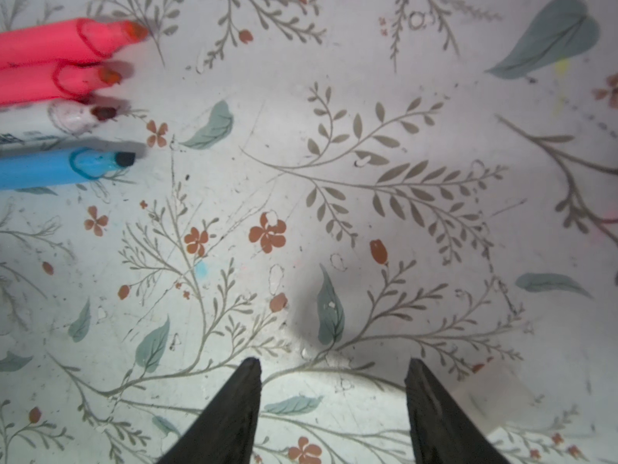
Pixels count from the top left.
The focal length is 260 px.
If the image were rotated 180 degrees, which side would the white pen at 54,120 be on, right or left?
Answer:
right
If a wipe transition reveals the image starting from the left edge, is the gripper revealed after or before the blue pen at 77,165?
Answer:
after
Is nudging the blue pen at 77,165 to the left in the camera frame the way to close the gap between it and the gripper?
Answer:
no
